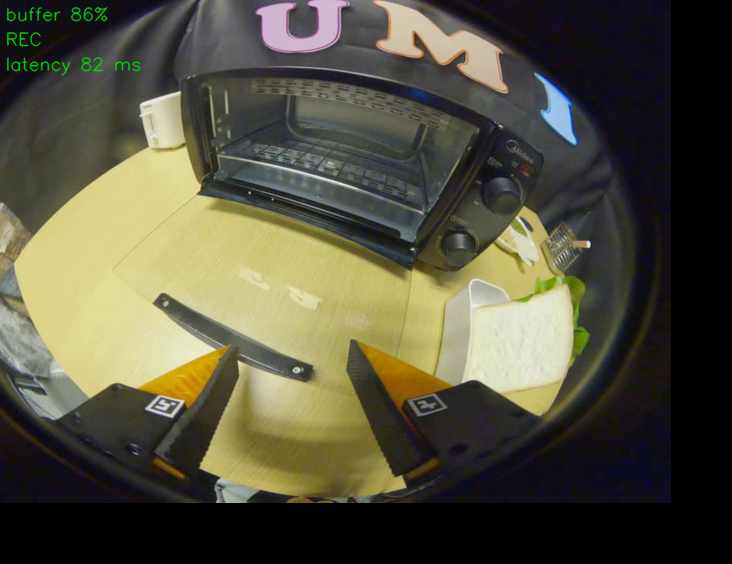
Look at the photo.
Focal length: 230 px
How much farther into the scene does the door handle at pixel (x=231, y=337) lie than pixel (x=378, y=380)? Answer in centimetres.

6.1 centimeters.

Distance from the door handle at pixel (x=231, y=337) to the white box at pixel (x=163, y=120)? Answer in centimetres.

50.2 centimeters.

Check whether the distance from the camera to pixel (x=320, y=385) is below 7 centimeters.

Nope.

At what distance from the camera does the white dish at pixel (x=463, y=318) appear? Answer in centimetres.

17.8 centimeters.

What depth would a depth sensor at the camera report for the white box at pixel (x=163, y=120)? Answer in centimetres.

29.9 centimeters.

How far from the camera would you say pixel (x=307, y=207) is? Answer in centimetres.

23.4 centimeters.

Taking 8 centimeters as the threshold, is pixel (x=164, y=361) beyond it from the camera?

Yep.

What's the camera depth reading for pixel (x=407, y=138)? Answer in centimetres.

35.8 centimeters.

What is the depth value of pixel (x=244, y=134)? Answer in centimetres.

24.9 centimeters.

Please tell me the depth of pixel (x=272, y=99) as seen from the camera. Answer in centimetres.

28.2 centimeters.

